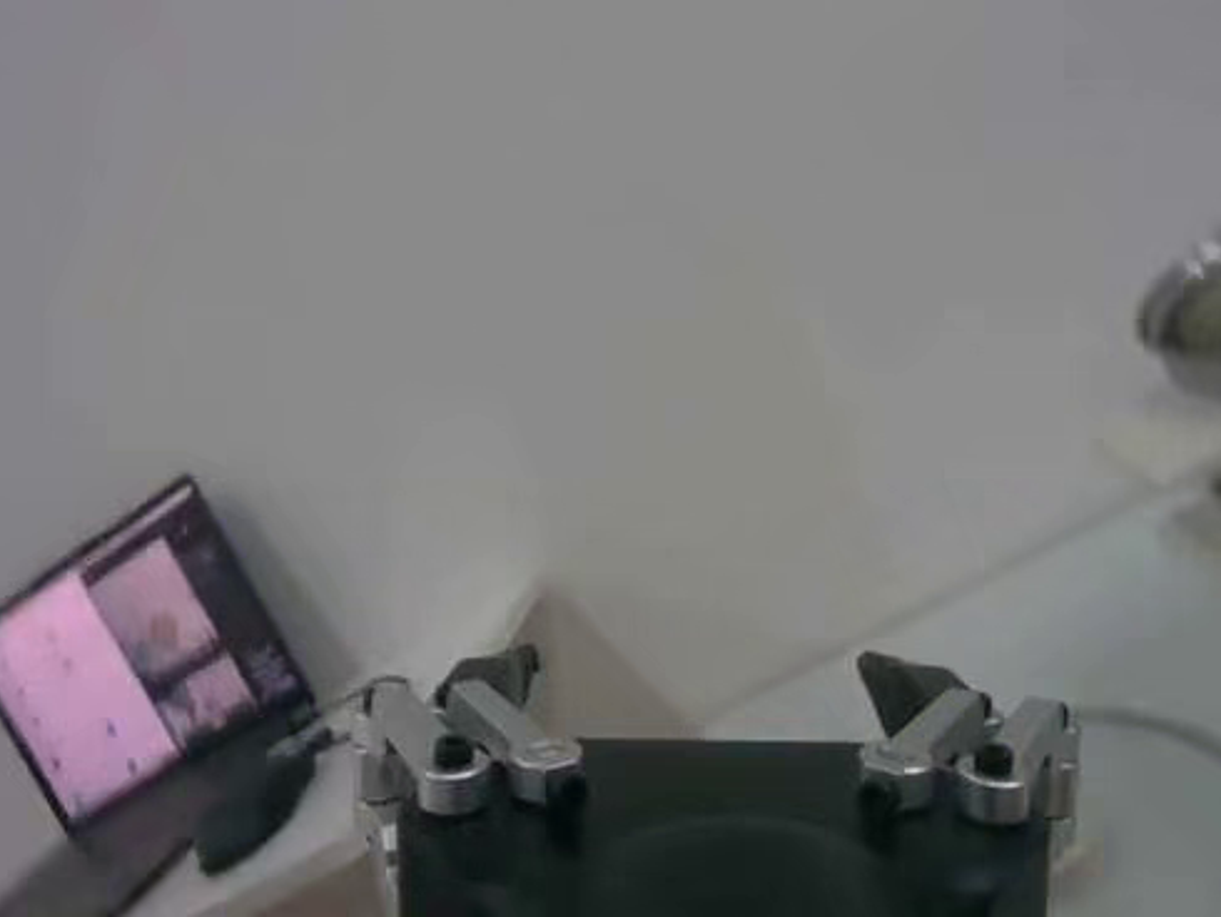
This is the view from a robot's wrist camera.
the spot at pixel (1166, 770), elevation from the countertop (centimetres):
0
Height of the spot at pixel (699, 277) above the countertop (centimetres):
35
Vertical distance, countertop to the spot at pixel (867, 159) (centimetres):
35
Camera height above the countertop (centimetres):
36
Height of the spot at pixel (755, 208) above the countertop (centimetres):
37
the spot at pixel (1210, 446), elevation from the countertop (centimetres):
20
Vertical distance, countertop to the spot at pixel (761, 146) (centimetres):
41
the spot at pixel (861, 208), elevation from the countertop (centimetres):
32
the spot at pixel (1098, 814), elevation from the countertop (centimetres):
0
